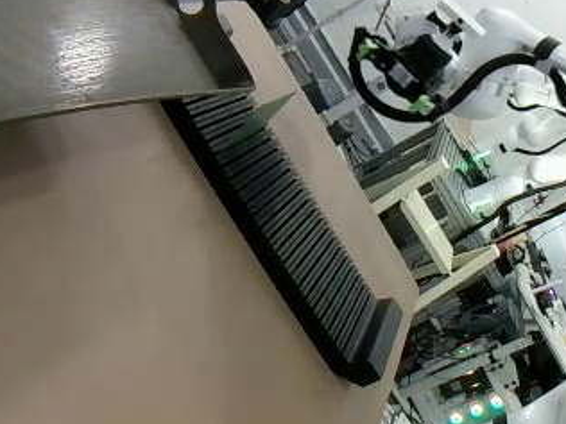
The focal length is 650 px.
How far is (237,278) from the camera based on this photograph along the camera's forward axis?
2.185 ft

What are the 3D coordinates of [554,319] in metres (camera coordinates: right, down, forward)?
(1.167, 0.458, 2.607)

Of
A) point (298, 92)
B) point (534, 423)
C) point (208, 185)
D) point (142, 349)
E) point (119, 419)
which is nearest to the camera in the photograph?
point (119, 419)

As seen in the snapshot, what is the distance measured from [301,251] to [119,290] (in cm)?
30.4

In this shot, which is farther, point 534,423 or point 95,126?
point 534,423

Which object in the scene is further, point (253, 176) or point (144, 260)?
point (253, 176)

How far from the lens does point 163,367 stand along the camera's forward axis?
51.3 cm

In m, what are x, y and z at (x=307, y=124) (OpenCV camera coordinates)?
(0.037, -0.140, 1.034)

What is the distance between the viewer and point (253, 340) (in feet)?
2.087

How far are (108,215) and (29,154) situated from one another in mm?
89

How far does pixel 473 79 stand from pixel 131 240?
0.569 metres

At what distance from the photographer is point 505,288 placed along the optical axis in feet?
8.771

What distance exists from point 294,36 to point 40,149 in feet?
11.545

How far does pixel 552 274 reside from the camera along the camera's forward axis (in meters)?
2.532

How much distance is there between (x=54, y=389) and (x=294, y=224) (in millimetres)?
427

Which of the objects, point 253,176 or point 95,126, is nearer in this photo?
point 95,126

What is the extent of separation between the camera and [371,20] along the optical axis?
3.793 meters

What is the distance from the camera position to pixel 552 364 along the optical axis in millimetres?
2915

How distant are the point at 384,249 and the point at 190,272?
525mm

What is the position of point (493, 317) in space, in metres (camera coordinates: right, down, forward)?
(1.015, 0.509, 3.000)

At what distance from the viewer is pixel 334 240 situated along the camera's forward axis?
865 mm

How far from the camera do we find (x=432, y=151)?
246.1 centimetres

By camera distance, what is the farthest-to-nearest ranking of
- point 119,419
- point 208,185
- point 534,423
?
point 534,423
point 208,185
point 119,419
